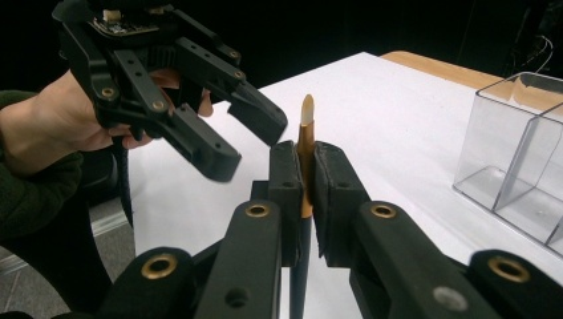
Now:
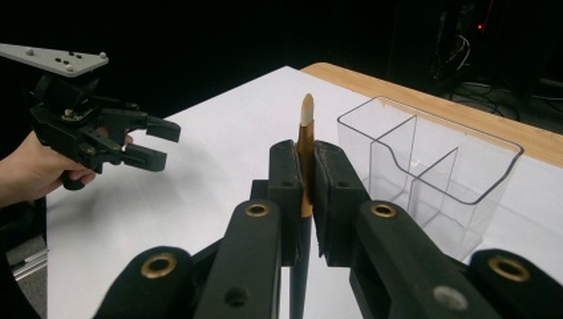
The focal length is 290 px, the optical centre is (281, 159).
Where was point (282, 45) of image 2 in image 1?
[342, 39]
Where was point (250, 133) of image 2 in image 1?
[334, 115]
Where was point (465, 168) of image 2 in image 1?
out of view
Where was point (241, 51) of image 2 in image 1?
[301, 42]
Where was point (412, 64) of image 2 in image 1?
[482, 65]
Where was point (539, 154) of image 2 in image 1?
out of view
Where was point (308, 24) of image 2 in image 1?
[371, 18]
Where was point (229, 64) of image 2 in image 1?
[288, 54]
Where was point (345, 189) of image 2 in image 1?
on the gripper
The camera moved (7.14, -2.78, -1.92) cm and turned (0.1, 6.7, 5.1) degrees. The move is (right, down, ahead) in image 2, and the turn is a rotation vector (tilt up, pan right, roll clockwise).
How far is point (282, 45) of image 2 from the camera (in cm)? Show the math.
In image 1: (342, 39)
Lens distortion: small
Corrected for the turn = (342, 39) rotated by (-0.1, -6.7, -5.1) degrees = (297, 38)
Parallax in x = 297 - 282 = 15 px
Pixels from centre = 297 - 281 = 16 px
Depth = (focal length * move right - pixels from centre * move ahead) / parallax = (290 * 7.14 - 16 * (-1.92)) / 15 = (2070.6 - (-30.72)) / 15 = 2101.32 / 15 = 140.1 cm
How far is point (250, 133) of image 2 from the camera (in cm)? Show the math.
In image 1: (334, 115)
Lens distortion: small
Corrected for the turn = (334, 115) rotated by (-0.1, -6.7, -5.1) degrees = (296, 113)
Parallax in x = 296 - 250 = 46 px
Pixels from centre = 296 - 281 = 15 px
Depth = (focal length * move right - pixels from centre * move ahead) / parallax = (290 * 7.14 - 15 * (-1.92)) / 46 = (2070.6 - (-28.8)) / 46 = 2099.4 / 46 = 45.6 cm
